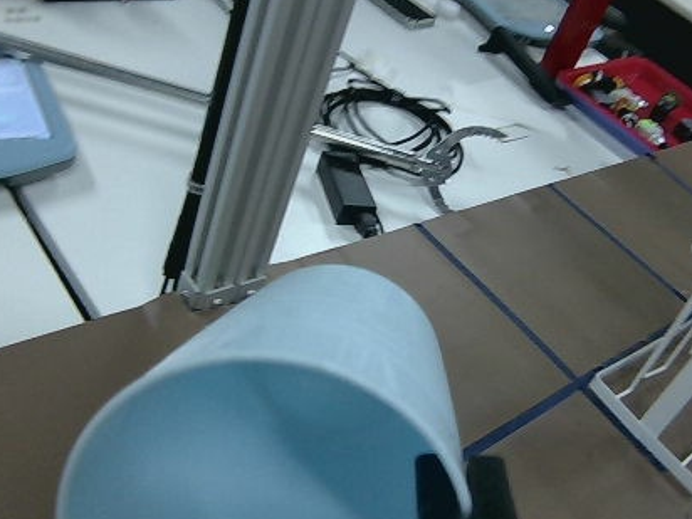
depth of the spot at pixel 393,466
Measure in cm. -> 18.8 cm.
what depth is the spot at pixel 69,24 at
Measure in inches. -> 44.4 in.
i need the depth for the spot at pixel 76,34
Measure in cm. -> 111.4 cm.
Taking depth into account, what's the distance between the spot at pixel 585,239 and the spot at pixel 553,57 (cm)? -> 62.7 cm.
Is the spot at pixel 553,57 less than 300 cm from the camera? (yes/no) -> Yes.
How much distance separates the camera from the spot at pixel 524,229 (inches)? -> 35.6 in.
